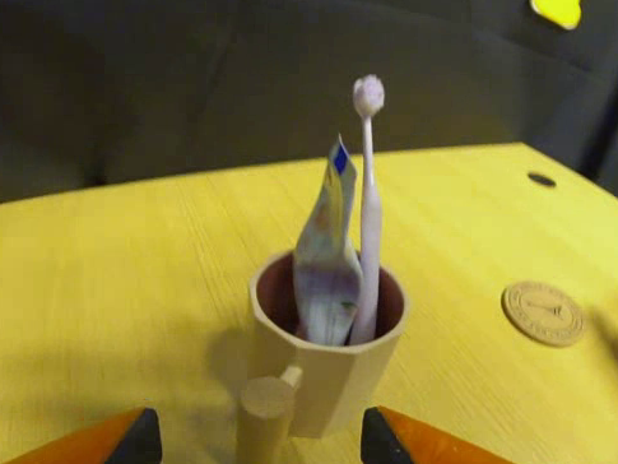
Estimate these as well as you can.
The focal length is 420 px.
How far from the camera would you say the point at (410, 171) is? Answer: 21.0 inches
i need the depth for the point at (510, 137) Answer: 25.3 inches
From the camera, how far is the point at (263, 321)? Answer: 6.5 inches
